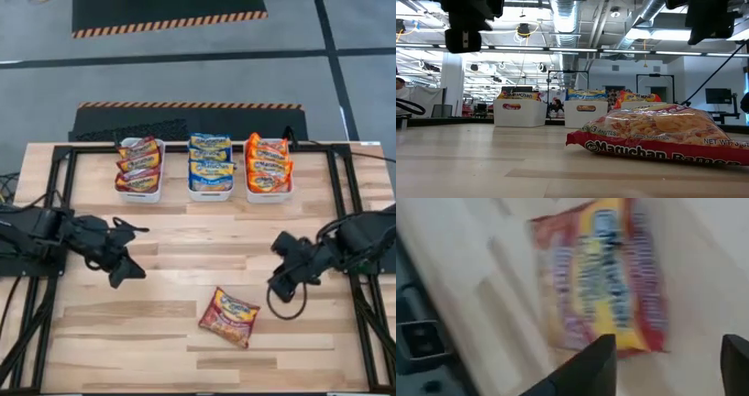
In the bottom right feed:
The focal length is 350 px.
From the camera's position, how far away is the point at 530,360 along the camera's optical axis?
13.60 inches

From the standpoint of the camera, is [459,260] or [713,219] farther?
[459,260]

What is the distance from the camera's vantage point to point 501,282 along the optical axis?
36.6 centimetres

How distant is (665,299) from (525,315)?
0.142 meters

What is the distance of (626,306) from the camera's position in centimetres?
24.2

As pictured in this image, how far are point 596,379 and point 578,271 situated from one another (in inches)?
7.37

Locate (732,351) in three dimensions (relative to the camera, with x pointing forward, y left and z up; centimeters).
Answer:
(8.8, -4.3, -1.5)

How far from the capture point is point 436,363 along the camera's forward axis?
1.248 ft

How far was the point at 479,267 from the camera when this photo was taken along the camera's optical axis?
1.260ft

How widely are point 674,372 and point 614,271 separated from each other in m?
0.094

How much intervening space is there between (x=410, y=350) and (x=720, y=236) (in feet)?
0.995

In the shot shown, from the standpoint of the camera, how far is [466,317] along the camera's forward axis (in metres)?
0.393

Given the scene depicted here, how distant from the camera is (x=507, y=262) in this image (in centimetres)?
36.3

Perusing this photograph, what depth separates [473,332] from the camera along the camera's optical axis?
1.273 feet

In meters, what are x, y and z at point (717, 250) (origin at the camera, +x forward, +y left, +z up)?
(0.246, -0.108, 0.035)

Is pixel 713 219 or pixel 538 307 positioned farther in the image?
pixel 538 307

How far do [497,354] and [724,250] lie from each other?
24.2 centimetres

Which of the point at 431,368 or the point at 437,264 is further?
the point at 437,264

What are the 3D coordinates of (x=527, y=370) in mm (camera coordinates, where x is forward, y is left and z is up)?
(347, 40, -70)

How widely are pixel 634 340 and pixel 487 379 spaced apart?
19.3 cm

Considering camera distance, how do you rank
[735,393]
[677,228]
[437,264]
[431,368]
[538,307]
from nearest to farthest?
[735,393] < [677,228] < [538,307] < [431,368] < [437,264]

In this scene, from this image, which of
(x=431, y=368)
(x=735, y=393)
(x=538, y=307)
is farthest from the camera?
(x=431, y=368)

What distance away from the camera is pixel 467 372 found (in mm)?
391
